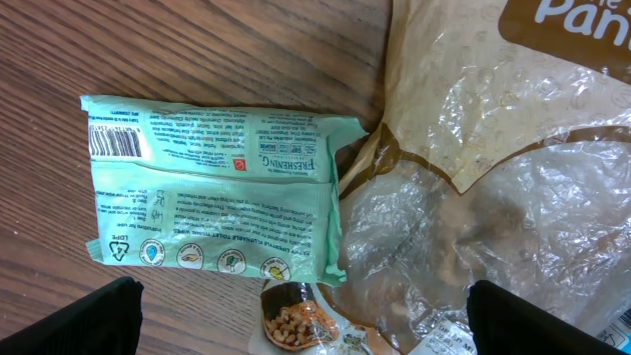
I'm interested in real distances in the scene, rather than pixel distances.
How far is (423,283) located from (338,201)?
5.0cm

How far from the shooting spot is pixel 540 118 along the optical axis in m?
0.102

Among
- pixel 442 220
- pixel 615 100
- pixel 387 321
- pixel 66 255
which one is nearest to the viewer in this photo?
pixel 615 100

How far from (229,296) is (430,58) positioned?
6.06 inches

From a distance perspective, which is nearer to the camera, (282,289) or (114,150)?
(114,150)

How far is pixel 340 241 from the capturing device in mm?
134

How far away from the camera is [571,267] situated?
4.59 inches

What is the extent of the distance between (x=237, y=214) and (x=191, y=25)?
0.085 metres

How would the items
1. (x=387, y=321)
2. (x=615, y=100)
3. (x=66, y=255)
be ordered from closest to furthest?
1. (x=615, y=100)
2. (x=387, y=321)
3. (x=66, y=255)

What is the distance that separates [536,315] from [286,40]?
128 millimetres

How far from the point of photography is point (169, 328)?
18.9 cm

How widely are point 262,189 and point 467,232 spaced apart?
8.0 cm

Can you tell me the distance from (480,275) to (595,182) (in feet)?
0.162

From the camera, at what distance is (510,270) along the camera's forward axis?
0.395 feet

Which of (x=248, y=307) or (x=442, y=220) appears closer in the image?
(x=442, y=220)

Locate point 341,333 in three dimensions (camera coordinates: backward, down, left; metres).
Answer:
(-0.162, 0.078, -0.013)

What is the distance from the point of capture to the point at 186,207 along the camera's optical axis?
0.137 meters

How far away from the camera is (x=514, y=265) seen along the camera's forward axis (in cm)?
12.0

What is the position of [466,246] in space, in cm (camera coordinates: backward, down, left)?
(-12.3, 2.6, -5.7)

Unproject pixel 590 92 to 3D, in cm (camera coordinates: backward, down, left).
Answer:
(-9.7, -2.6, -8.3)

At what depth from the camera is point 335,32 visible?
0.137 m

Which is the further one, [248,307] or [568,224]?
[248,307]

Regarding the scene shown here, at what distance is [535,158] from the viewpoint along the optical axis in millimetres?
108
